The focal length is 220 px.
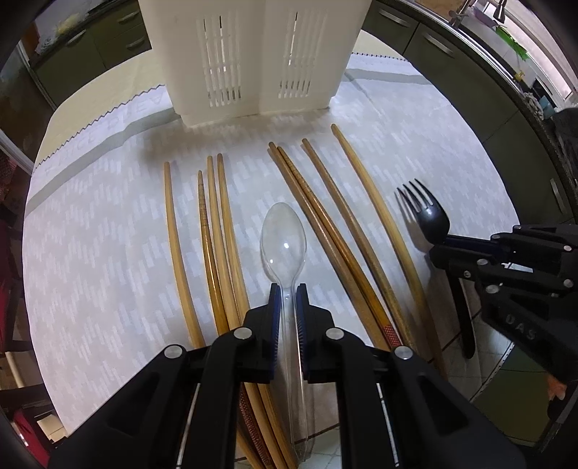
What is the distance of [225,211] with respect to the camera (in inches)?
5.54

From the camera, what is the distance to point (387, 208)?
15.6 cm

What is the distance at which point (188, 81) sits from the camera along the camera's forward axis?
113mm

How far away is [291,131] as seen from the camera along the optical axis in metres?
0.166

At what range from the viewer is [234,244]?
136 mm

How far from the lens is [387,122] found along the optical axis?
0.184 m

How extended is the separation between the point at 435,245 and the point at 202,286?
0.165m

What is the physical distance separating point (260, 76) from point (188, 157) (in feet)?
0.266

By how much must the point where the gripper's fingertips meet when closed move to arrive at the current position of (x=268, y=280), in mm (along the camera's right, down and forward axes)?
(-11, -8, 2)

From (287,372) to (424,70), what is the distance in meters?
0.465

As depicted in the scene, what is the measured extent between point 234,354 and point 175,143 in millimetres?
163

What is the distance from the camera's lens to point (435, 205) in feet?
0.460

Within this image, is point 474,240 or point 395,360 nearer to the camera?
point 395,360

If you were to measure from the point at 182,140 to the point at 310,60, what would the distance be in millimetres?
117

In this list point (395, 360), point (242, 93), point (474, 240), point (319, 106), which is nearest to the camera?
point (395, 360)

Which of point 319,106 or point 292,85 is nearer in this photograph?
point 292,85

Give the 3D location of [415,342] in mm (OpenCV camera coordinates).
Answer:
(94, 77, 129)

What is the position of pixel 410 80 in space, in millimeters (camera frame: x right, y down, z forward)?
(179, -228, 226)

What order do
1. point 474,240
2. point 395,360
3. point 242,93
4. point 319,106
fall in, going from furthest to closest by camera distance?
point 319,106 > point 242,93 > point 474,240 > point 395,360

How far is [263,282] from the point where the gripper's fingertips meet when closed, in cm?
1.6

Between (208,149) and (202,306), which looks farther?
(208,149)

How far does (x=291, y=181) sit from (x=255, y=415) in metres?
0.159

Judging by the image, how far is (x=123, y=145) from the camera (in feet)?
0.492

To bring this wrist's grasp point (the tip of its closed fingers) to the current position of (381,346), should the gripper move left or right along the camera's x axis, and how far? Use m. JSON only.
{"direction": "right", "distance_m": 0.063}

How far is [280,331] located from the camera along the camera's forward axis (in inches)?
4.93

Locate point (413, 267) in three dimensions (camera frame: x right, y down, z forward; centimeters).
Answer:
(9.3, 2.3, 14.4)

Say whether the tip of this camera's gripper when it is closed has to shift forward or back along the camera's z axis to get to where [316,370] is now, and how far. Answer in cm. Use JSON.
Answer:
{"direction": "back", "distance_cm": 6.4}
